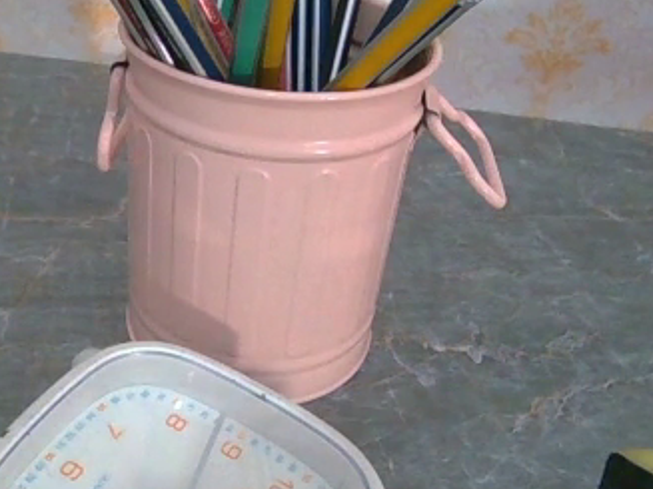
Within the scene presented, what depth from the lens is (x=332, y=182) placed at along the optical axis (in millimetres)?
221

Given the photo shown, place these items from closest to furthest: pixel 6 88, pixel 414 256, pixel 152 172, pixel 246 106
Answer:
pixel 246 106
pixel 152 172
pixel 414 256
pixel 6 88

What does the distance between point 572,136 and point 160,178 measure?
0.309 meters

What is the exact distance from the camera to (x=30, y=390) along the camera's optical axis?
0.252 metres

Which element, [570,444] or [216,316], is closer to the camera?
[216,316]

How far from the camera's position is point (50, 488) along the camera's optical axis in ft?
0.593

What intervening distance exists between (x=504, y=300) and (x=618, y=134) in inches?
7.60

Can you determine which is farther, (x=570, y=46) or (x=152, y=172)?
(x=570, y=46)

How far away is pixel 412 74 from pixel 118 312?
13.9 cm

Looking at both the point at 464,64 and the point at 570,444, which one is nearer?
the point at 570,444

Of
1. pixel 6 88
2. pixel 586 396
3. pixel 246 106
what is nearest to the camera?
pixel 246 106

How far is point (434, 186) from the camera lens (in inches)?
15.83

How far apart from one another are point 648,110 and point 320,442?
0.387 meters

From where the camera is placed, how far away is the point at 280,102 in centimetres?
19.8

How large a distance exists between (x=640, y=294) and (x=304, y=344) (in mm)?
164

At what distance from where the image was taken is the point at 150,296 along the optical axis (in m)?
0.254

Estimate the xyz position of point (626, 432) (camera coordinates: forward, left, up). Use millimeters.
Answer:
(282, -97, -62)

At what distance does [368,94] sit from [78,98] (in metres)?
0.277

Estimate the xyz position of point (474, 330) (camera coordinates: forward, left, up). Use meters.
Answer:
(0.314, -0.055, -0.032)

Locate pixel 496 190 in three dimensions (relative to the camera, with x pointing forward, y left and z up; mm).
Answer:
(250, -51, 17)

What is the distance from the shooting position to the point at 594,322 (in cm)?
32.8

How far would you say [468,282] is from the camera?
338 millimetres

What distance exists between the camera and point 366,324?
0.910ft
